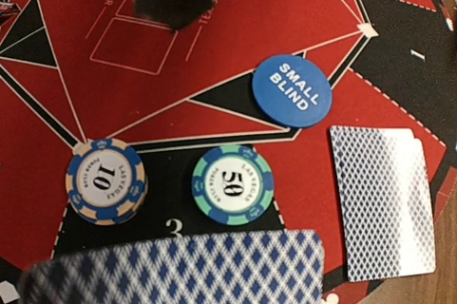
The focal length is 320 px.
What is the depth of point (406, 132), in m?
0.183
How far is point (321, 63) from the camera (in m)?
0.187
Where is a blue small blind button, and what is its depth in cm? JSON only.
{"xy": [292, 90], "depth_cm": 17.6}
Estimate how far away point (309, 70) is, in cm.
18.0
